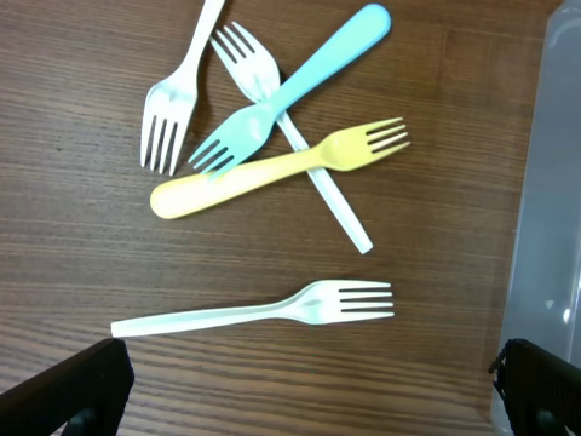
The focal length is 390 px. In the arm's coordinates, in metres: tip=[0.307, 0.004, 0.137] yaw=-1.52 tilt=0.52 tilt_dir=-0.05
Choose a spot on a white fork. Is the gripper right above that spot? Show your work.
White fork: at (316, 307)
Going straight down, the gripper lands at: (302, 288)
Error right in the picture ≈ 0.008 m
Error up in the picture ≈ -0.011 m
Picture right, in the arm's axes = (cos(yaw), sin(yaw)) = (cos(-1.52), sin(-1.52)) = (0.051, -0.999)
Picture up, in the arm's axes = (-sin(yaw), cos(yaw)) = (0.999, 0.051)
Move = error right × picture right + error up × picture up = 0.008 × (0.051, -0.999) + (-0.011) × (0.999, 0.051) = (-0.011, -0.009) m
New position = tip + move = (0.307, 0.004) + (-0.011, -0.009) = (0.296, -0.005) m
Length of the move = √((-0.011)² + (-0.009)²) = 0.014 m
Lined up (within 0.02 m)? 0.014 < 0.02, so yes
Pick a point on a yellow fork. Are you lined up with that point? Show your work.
Yellow fork: at (185, 195)
Going straight down, the gripper lands at: (302, 288)
Error right in the picture ≈ -0.070 m
Error up in the picture ≈ 0.056 m
Picture right, in the arm's axes = (cos(yaw), sin(yaw)) = (cos(-1.52), sin(-1.52)) = (0.051, -0.999)
Picture up, in the arm's axes = (-sin(yaw), cos(yaw)) = (0.999, 0.051)
Move = error right × picture right + error up × picture up = -0.070 × (0.051, -0.999) + 0.056 × (0.999, 0.051) = (0.052, 0.073) m
New position = tip + move = (0.307, 0.004) + (0.052, 0.073) = (0.359, 0.077) m
Length of the move = √(0.052² + 0.073²) = 0.090 m
Lined up (within 0.02 m)? 0.090 ≥ 0.02, so no
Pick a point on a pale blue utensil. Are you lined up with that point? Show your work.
Pale blue utensil: at (239, 138)
Going straight down, the gripper lands at: (302, 288)
Error right in the picture ≈ -0.040 m
Error up in the picture ≈ 0.089 m
Picture right, in the arm's axes = (cos(yaw), sin(yaw)) = (cos(-1.52), sin(-1.52)) = (0.051, -0.999)
Picture up, in the arm's axes = (-sin(yaw), cos(yaw)) = (0.999, 0.051)
Move = error right × picture right + error up × picture up = -0.040 × (0.051, -0.999) + 0.089 × (0.999, 0.051) = (0.087, 0.044) m
New position = tip + move = (0.307, 0.004) + (0.087, 0.044) = (0.394, 0.048) m
Length of the move = √(0.087² + 0.044²) = 0.097 m
Lined up (within 0.02 m)? 0.097 ≥ 0.02, so no
